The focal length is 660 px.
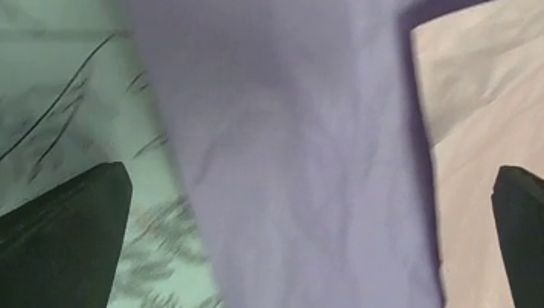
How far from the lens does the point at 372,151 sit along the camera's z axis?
19.9 cm

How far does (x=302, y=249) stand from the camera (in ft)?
0.648

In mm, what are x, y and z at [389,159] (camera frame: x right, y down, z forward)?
(37, 1, 204)

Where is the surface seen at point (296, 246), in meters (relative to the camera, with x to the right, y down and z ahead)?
(0.008, 0.027, 0.196)

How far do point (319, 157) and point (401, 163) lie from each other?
3.4cm

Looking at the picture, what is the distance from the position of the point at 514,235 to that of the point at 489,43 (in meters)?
0.087

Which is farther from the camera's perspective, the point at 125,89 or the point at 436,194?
the point at 436,194

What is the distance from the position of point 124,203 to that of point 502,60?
0.129 m

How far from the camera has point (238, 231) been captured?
182mm

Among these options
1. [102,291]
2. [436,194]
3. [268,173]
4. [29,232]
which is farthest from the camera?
[436,194]

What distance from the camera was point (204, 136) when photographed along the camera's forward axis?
0.165 metres

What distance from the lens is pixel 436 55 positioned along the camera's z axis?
0.636ft

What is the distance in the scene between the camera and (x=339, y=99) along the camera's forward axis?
0.184 m

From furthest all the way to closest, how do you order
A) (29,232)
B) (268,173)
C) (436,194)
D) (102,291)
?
(436,194), (268,173), (102,291), (29,232)

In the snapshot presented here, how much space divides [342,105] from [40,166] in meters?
0.082

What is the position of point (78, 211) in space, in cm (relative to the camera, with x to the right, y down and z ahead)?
(-3.6, 1.0, 12.6)

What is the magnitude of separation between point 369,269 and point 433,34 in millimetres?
79

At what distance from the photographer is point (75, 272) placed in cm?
12.5

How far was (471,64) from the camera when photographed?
0.203m

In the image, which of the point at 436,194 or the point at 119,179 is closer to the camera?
the point at 119,179

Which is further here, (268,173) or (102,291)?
(268,173)

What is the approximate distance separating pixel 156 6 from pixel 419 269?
138 millimetres

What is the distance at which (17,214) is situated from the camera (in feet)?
0.373
